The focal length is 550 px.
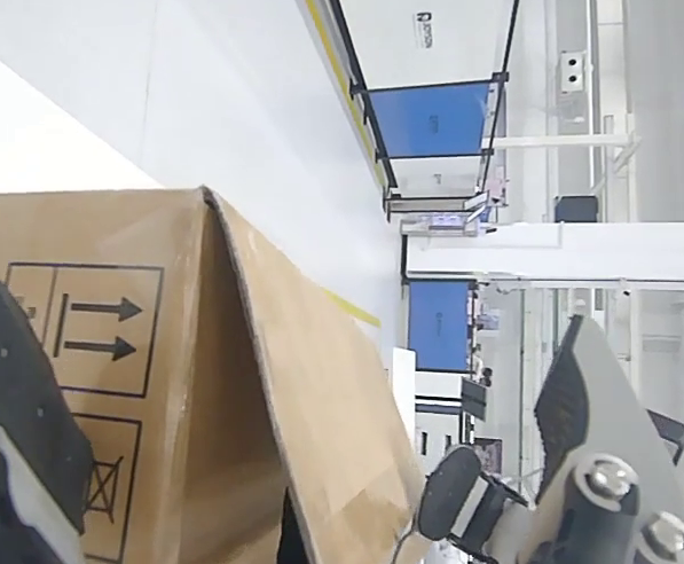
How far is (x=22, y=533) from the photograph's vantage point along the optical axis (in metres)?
0.067

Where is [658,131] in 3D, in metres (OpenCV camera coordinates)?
(3.775, -1.806, 6.811)

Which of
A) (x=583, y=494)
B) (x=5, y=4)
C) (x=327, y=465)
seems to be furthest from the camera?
(x=5, y=4)

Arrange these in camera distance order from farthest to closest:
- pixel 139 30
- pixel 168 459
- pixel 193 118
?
pixel 193 118 > pixel 139 30 > pixel 168 459

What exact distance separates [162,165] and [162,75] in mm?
262

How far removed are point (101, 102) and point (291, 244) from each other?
5.249ft

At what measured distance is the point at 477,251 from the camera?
654.8cm

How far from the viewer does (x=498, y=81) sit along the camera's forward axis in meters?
3.884

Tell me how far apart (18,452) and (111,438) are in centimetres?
5.1

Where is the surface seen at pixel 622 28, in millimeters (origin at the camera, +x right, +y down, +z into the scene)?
(3337, -3031, 6743)

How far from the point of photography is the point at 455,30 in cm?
333.4

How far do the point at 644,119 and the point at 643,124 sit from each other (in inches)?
2.24

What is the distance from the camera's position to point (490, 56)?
359.8 centimetres

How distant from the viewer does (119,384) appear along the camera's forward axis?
0.130 metres

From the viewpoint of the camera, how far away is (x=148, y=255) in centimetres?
13.7

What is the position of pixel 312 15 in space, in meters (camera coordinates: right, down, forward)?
(-0.164, -1.482, 3.046)

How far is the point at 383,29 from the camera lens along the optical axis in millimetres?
3344

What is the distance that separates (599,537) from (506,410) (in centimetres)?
785.1

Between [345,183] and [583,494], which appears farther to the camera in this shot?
[345,183]

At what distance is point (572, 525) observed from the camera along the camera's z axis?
7.9 centimetres

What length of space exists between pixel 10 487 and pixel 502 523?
334mm

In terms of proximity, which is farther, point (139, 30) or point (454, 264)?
point (454, 264)

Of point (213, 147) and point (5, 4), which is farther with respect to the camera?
point (213, 147)
